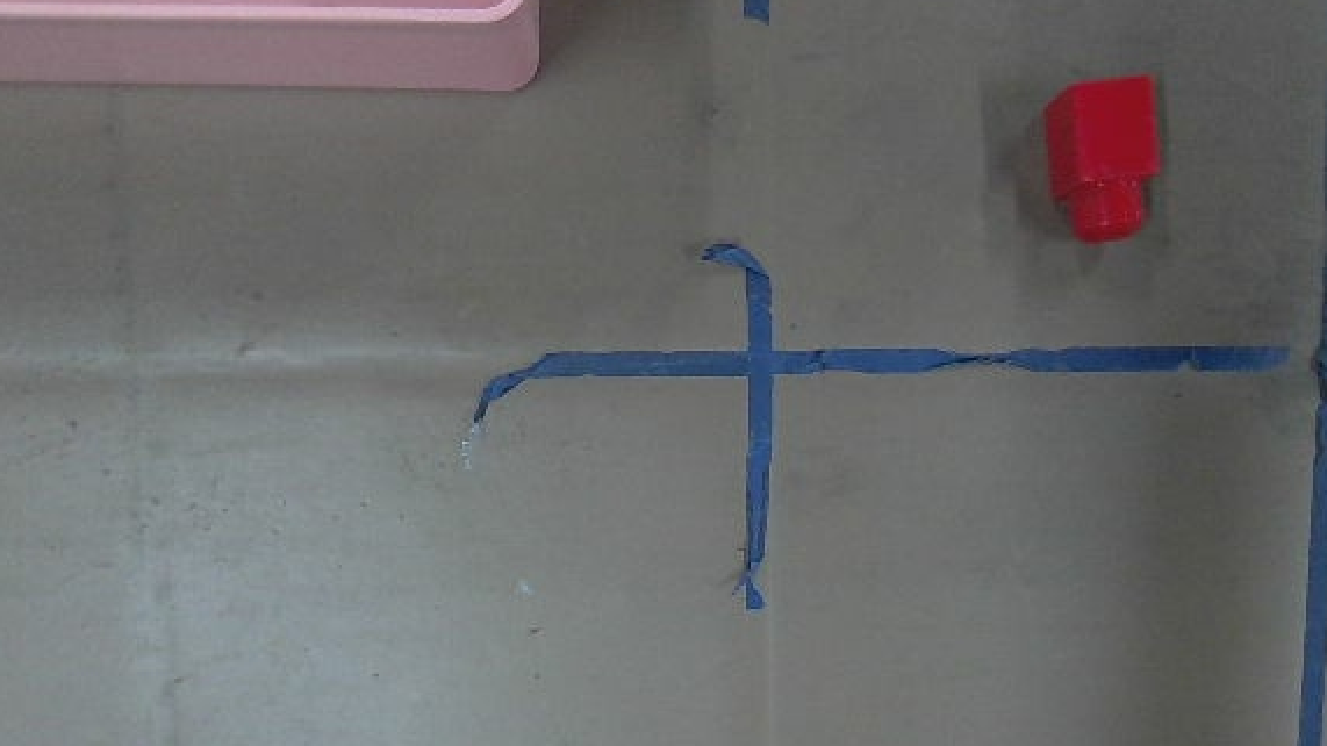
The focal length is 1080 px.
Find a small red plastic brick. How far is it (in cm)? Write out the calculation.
Location: (1100, 122)
Opposite edges: (1097, 82), (1112, 239)
Size in pixels = sqrt((1112 - 1097)^2 + (239 - 82)^2) = 158 px
Actual size: about 5.8 cm
Distance from the camera = focal length * actual size / size in pixels = 1080 * 5.8 / 158 = 39.6 cm
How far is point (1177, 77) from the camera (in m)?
0.436
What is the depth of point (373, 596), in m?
0.445
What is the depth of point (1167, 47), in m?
0.435
